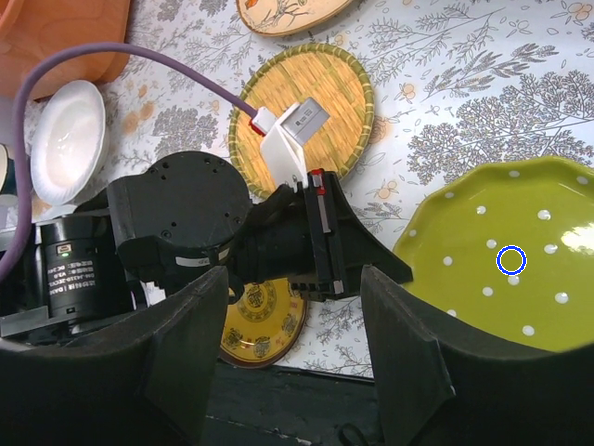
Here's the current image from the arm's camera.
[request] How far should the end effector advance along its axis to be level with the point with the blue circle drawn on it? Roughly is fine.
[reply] 83 mm.
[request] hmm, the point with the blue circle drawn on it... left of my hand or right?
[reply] Right.
